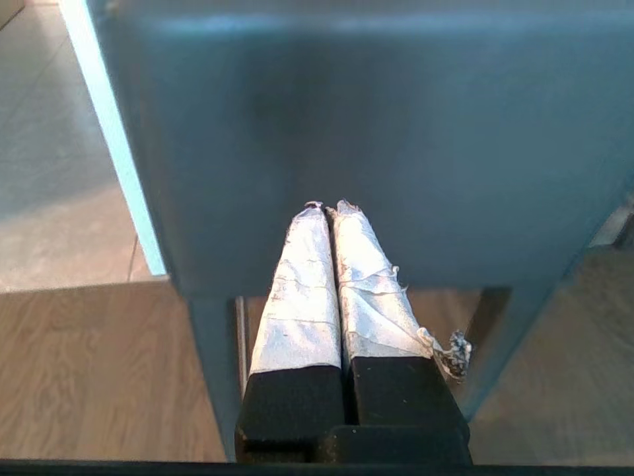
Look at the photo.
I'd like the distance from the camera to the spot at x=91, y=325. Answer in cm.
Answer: About 96 cm.
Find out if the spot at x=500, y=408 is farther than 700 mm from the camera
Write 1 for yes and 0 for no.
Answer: 1
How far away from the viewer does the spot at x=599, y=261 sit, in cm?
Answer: It's roughly 120 cm from the lens.
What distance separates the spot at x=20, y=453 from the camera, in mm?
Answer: Depth: 751 mm.
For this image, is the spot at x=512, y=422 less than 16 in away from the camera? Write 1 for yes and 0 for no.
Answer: 0
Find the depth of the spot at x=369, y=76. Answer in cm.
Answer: It's 25 cm away.
